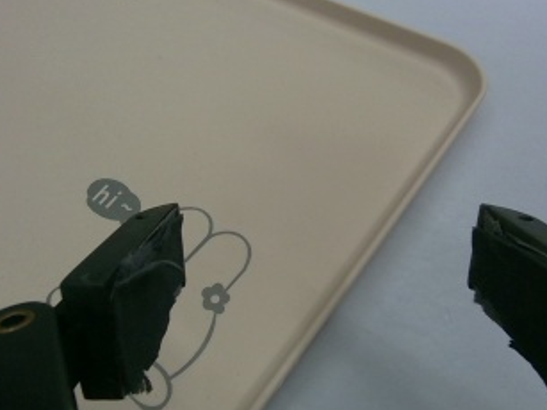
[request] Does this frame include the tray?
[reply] yes
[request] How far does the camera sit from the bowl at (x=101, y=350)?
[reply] I can't answer that: there isn't a bowl in the photo.
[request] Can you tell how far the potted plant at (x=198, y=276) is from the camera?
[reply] This photo doesn't show any potted plant.
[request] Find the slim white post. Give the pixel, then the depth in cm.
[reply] I don't see a slim white post.
